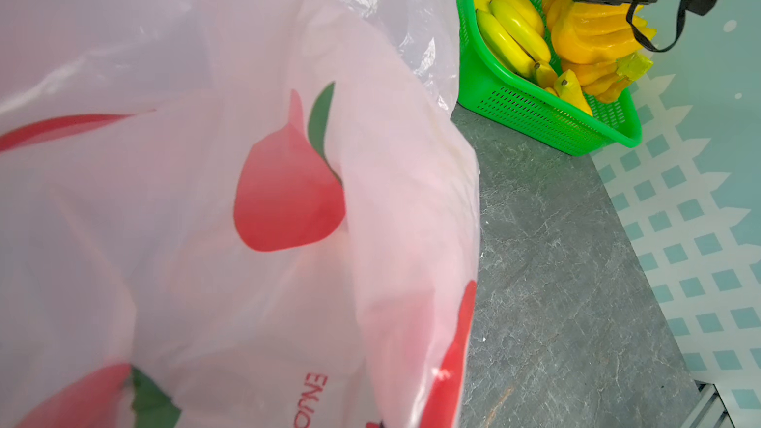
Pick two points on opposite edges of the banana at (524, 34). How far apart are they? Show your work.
True span ≈ 12.4 cm
Opposite edges: (493, 0), (548, 61)
Apparent span = √((548 − 493)² + (61 − 0)²) = 82 px
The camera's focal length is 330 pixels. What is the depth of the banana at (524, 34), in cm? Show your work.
Distance = focal length × true span / apparent span = 330 × 12.4 / 82 = 49.9 cm
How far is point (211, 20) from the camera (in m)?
0.125
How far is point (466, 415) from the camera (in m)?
0.322
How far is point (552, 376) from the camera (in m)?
0.398
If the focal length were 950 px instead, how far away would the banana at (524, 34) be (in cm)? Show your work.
Distance = focal length × true span / apparent span = 950 × 12.4 / 82 = 143.7 cm
